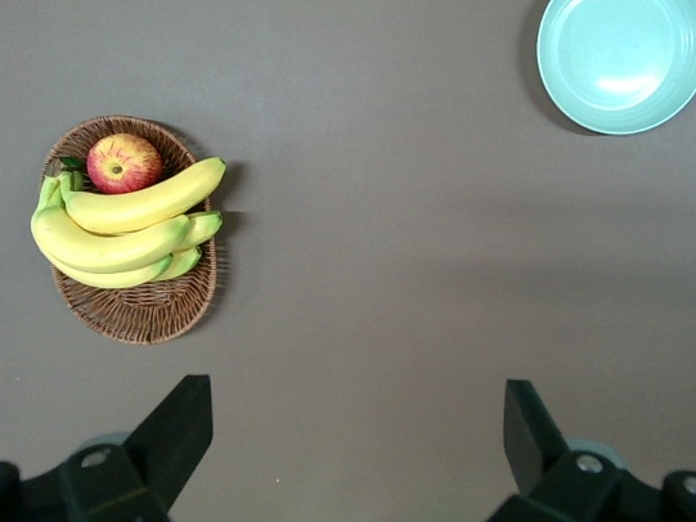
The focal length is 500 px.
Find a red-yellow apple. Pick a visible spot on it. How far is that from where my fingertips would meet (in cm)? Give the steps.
Where the fingertips would meet: at (358, 407), depth ≈ 16.4 cm
Red-yellow apple: at (124, 162), depth ≈ 54.2 cm
Ahead = object depth - fingertip depth = 54.2 - 16.4 = 37.8 cm
Right of the fingertips ≈ -28.1 cm
Down from the fingertips ≈ -12.4 cm
Straight-line distance = √(ahead² + right² + down²) = √(37.8² + (-28.1)² + (-12.4)²) = 48.7 cm
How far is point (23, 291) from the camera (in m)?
0.637
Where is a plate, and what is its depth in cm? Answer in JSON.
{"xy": [624, 36], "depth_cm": 57.8}
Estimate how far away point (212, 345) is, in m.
0.646
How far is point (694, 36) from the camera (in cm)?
56.4
